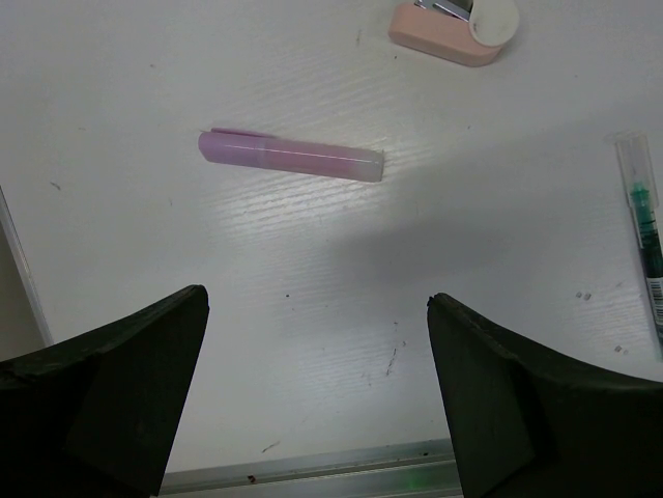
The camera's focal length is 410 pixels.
Which side would I find the lilac pen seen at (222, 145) on relative to my fingers, left or right?
left
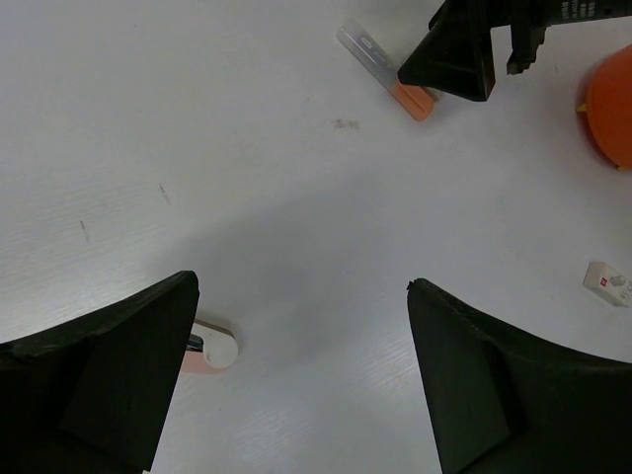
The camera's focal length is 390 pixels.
Which side would I find the white eraser seen at (610, 285) on relative to my fingers, left or right?
right
